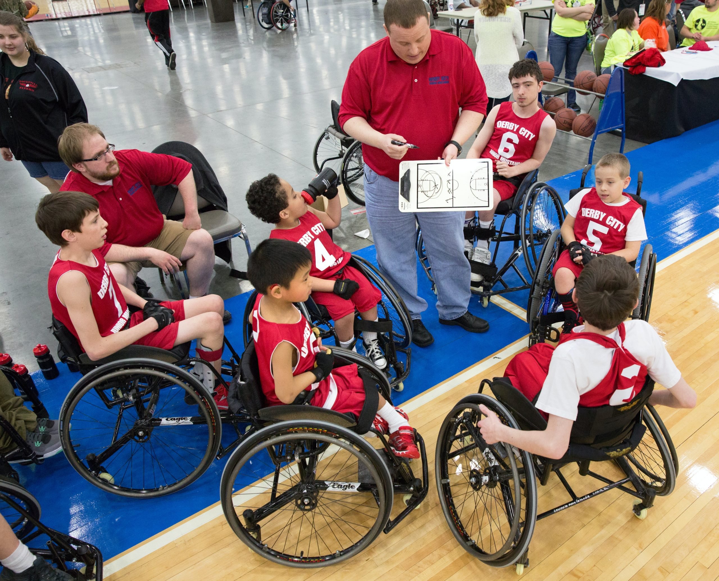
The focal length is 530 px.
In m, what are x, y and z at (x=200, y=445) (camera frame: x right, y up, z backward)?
(-0.73, -0.71, -2.43)

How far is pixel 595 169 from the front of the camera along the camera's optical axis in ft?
8.33

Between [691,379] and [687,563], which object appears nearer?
[687,563]

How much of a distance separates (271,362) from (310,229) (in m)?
0.82

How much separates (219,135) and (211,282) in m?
2.98

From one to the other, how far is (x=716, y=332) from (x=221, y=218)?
293 centimetres

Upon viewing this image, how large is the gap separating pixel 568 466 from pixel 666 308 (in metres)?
1.41

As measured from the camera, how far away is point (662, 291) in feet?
10.5

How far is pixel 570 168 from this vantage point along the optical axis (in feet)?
16.0

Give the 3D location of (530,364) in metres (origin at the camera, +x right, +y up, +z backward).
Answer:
(0.58, -0.25, -1.80)

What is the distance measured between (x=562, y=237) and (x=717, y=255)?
160 centimetres

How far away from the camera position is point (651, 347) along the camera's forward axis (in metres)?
1.52

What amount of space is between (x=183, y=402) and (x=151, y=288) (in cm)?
122

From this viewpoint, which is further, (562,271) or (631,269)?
(562,271)

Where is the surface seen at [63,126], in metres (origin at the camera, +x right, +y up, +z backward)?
(-1.90, 1.05, -3.38)

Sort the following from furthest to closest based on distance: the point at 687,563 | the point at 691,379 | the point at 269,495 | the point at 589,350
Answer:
the point at 691,379, the point at 269,495, the point at 687,563, the point at 589,350

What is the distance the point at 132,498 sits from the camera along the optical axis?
2.19m

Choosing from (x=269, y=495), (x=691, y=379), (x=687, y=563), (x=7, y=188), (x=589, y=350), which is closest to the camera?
(x=589, y=350)

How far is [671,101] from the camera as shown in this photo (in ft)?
17.1

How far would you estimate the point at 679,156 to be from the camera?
4.98m

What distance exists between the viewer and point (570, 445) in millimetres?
1663

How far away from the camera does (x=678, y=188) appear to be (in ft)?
14.5
